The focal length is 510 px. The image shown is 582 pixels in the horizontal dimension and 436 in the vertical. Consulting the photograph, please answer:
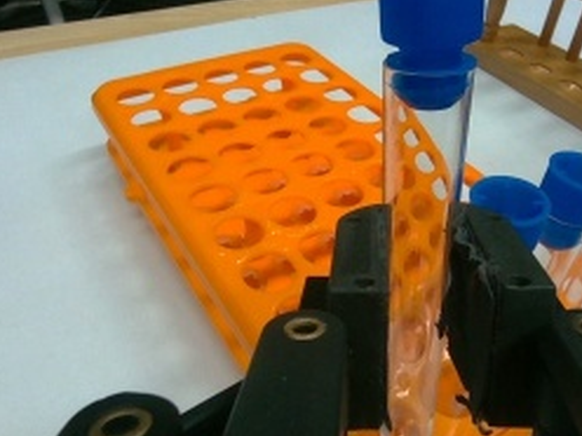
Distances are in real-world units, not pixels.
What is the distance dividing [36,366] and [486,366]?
18.7 cm

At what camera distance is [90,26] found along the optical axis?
0.484 meters

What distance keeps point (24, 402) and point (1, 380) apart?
1.4cm

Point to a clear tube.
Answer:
[423,244]

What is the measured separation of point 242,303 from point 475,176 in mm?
116

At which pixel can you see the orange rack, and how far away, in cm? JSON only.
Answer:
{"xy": [261, 195], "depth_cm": 20.6}

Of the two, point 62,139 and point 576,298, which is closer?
point 576,298

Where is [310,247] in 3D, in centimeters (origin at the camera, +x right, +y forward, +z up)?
(0.8, 18.8, -1.1)

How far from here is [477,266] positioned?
0.255 ft

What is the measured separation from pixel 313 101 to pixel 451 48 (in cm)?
20.3

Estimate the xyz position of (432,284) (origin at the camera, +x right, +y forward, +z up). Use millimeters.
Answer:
(24, 83, -11)

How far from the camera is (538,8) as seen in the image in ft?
1.642

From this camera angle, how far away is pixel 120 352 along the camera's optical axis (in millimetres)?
211

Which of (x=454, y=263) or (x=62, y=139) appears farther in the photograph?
(x=62, y=139)

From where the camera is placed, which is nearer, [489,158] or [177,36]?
[489,158]

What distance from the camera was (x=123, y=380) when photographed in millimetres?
202

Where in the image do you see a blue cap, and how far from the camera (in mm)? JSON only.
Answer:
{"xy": [430, 3], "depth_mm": 61}

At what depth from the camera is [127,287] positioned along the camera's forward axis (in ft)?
0.776

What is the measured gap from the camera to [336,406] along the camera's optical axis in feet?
0.185

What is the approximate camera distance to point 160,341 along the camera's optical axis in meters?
0.215
